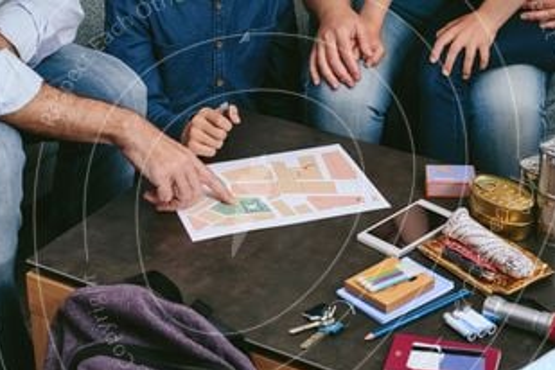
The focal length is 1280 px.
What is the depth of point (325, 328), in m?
1.27
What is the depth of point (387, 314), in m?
1.30
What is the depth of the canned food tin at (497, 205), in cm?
142.1
